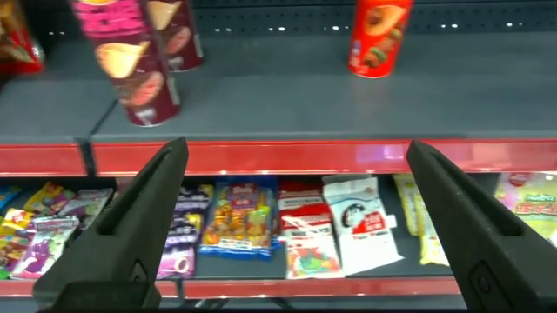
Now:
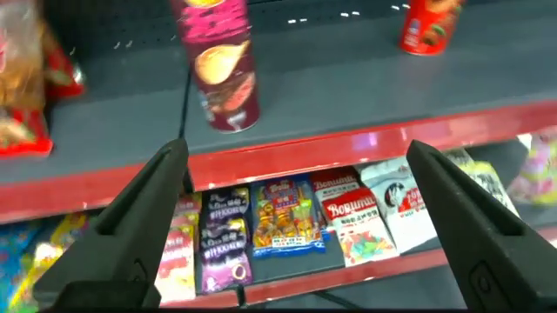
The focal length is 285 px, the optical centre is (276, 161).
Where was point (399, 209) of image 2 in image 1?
[354, 231]
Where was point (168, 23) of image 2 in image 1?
hidden
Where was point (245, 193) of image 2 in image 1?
[209, 190]
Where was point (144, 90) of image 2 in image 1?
[93, 77]
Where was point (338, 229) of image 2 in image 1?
[288, 240]
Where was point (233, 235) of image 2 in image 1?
[187, 228]
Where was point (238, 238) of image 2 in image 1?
[190, 232]
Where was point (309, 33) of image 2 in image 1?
[271, 42]
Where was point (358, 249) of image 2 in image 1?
[302, 263]
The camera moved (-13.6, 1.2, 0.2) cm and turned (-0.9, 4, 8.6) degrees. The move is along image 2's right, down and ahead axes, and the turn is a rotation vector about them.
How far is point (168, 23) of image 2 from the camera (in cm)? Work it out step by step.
In image 1: hidden, so can't triangulate
Depth by eye ≈ 49.5 cm
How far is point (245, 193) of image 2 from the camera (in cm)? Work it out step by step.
In image 1: (209, 190)
Lens distortion: small
With the camera's turn undone = (209, 190) rotated by (0.9, -4, -8.6) degrees = (193, 197)
Shift in x = 193 − 245 = -52 px
Pixels from centre = 193 − 276 = -83 px
Depth = (focal length × move right − pixels from centre × move ahead) ÷ shift = (285 × (-13.6) − (-83) × 0.2) ÷ (-52) = (-3876 − (-16.6)) ÷ (-52) = -3859.4 ÷ (-52) = 74.2 cm
